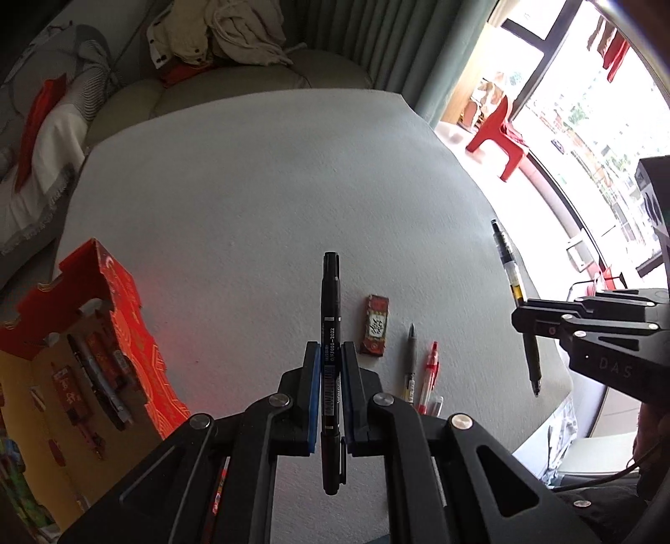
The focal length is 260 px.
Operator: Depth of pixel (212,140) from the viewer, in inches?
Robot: 13.7 in
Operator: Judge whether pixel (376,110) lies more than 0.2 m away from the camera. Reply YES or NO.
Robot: YES
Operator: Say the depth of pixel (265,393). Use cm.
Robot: 22.6 cm
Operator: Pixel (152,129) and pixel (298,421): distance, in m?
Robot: 0.559 m
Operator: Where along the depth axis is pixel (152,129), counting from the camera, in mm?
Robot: 348 mm
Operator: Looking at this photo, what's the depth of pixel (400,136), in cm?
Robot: 43.1 cm
